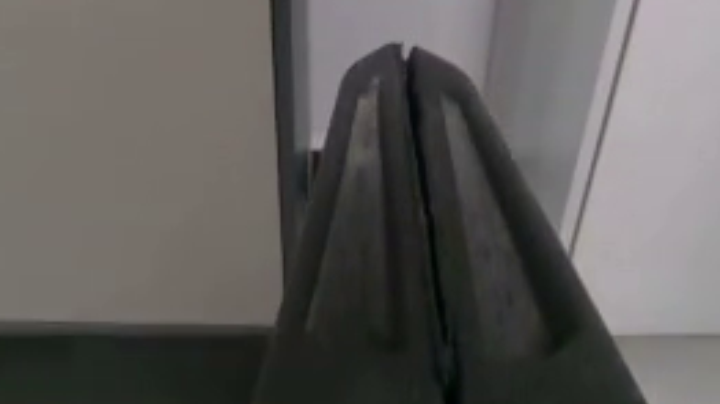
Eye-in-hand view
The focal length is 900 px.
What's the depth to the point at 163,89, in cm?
47.3
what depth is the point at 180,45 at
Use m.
0.453
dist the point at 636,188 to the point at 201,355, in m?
0.381
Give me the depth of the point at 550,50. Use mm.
566
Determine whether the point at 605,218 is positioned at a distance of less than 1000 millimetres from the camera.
Yes
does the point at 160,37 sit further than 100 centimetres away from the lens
No
